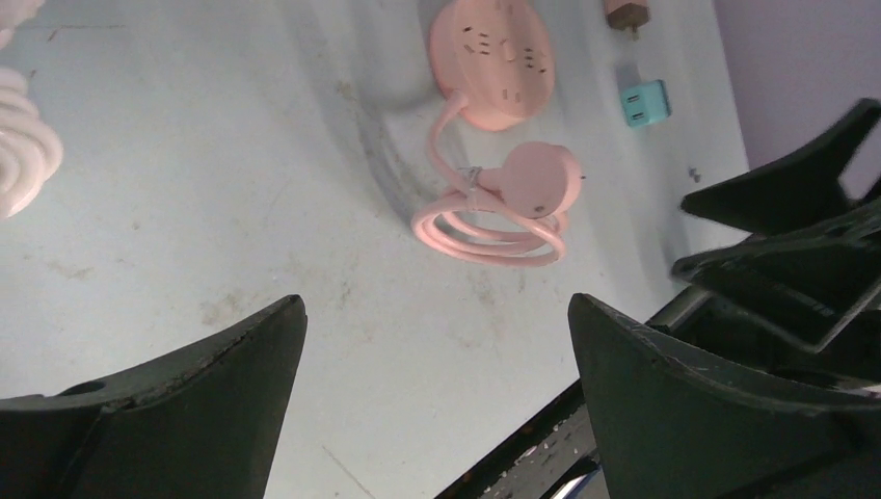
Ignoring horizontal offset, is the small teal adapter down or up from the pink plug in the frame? up
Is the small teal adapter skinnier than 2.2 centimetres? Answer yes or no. No.
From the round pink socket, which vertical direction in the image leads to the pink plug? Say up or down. down
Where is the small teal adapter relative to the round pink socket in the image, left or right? right
